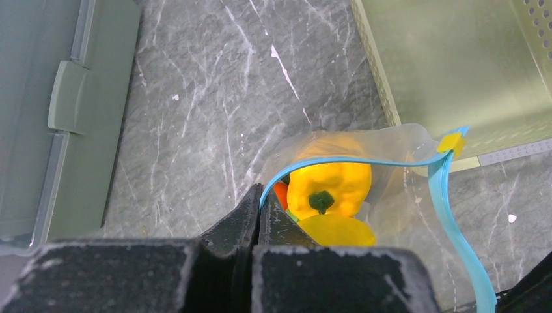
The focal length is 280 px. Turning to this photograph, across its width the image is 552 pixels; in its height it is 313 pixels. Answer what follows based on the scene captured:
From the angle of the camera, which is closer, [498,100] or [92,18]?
[498,100]

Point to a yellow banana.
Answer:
(334, 229)

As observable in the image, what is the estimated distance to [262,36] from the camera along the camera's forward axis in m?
0.442

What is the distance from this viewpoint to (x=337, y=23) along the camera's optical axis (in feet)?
1.366

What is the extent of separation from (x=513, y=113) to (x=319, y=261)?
43.9 centimetres

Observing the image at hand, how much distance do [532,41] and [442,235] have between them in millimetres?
271

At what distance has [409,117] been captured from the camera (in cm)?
37.8

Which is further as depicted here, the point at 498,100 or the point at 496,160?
the point at 498,100

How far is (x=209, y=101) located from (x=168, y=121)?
0.077 meters

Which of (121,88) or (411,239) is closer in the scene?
(411,239)

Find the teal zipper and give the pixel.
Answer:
(364,160)

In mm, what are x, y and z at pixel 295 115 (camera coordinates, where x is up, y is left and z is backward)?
(64, -29, -416)

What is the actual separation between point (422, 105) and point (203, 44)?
0.351m

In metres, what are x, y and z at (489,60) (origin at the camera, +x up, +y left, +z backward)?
(0.128, -0.281, -0.363)

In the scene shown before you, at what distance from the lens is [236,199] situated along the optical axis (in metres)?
0.423

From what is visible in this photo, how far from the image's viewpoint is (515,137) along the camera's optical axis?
1.138ft

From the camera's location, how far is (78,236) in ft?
1.374

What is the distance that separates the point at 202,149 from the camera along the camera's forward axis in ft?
1.459

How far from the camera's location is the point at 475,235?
346mm
